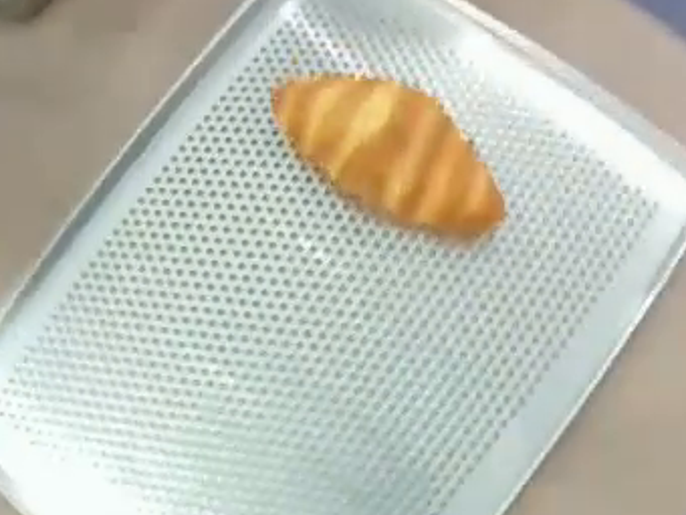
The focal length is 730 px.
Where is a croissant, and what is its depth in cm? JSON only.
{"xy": [384, 150], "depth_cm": 37.2}
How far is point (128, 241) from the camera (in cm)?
43.2
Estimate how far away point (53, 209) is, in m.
0.442
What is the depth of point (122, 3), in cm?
45.1
